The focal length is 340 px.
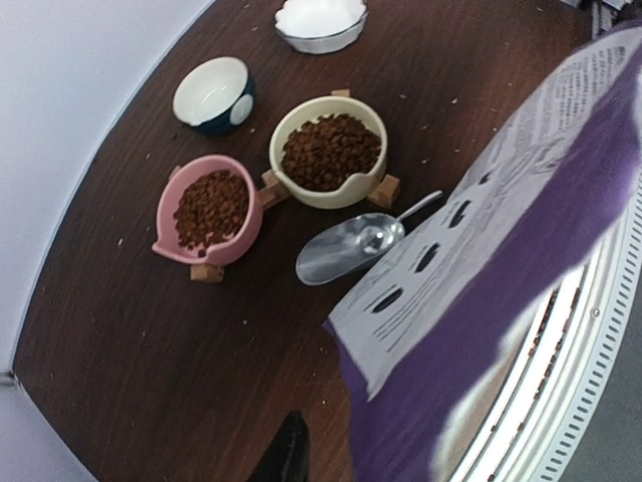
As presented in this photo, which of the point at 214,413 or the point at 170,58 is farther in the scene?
the point at 170,58

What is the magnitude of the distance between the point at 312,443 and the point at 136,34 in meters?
0.70

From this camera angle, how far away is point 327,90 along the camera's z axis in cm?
42.6

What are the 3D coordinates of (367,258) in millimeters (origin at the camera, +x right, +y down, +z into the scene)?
(38, 7, 342)

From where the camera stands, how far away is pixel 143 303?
15.82 inches

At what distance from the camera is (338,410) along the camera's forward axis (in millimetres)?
333

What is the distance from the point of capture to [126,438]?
0.36 metres

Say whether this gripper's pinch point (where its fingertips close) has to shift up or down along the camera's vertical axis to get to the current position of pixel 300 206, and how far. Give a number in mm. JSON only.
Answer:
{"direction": "up", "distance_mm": 106}

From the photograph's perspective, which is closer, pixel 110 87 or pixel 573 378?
pixel 573 378

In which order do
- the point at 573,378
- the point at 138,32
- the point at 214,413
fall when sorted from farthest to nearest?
the point at 138,32 > the point at 214,413 > the point at 573,378

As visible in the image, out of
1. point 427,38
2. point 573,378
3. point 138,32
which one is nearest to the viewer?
point 573,378

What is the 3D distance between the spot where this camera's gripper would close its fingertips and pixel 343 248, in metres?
0.24

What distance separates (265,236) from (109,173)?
31.9 centimetres

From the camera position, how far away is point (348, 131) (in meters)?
0.36

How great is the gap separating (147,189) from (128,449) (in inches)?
14.86

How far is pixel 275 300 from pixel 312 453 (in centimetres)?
17.8

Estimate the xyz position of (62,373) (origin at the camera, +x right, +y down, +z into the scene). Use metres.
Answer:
(-0.433, 0.197, 0.404)

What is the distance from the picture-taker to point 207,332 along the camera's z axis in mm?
377

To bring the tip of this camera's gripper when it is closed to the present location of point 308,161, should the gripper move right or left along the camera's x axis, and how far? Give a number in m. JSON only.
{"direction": "left", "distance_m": 0.024}

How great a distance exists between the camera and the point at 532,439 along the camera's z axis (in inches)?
11.25

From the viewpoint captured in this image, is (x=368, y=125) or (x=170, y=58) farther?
(x=170, y=58)

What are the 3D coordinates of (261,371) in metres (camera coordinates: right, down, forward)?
(-0.077, 0.134, 0.357)

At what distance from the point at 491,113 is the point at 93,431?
2.367ft

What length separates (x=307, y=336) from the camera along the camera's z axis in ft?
1.17

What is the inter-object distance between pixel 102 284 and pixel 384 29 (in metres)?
0.57

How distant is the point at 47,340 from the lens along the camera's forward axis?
0.42m

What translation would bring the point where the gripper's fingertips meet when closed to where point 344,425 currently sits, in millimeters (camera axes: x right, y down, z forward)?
(14, 132, 235)
